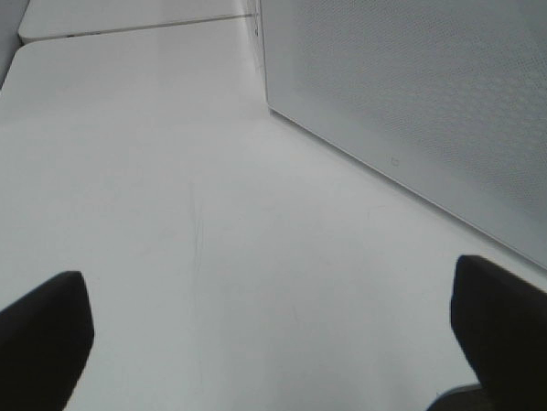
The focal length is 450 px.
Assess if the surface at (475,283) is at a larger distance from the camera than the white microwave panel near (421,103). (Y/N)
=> N.
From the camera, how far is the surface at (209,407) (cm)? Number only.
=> 34.4
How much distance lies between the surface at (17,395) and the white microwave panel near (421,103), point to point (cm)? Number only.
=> 33.6
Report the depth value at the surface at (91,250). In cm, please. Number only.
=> 43.5
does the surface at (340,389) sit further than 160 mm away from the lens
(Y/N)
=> Y.
